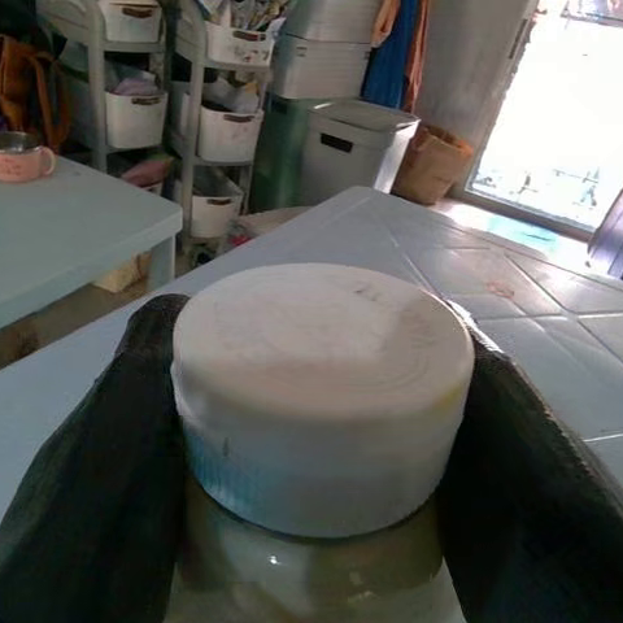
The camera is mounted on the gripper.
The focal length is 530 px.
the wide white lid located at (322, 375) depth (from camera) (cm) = 5.9
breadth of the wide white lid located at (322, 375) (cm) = 3.3
